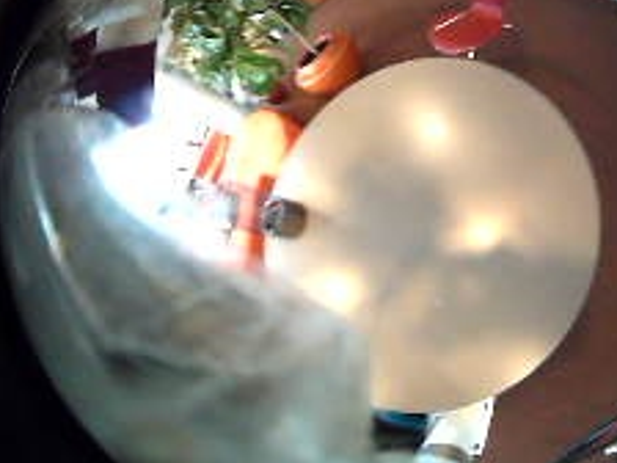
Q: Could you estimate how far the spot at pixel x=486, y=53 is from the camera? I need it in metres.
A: The camera is 0.696 m from the spot at pixel x=486, y=53.
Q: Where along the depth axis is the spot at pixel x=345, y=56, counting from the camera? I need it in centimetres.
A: Looks like 130.6 cm.
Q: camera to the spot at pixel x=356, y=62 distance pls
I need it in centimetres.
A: The spot at pixel x=356, y=62 sits about 138.9 cm away.
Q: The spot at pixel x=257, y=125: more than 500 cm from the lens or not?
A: Nope.
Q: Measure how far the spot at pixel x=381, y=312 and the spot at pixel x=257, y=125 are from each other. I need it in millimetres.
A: Approximately 2261 mm.
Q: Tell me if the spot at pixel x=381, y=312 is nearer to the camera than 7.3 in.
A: Nope.
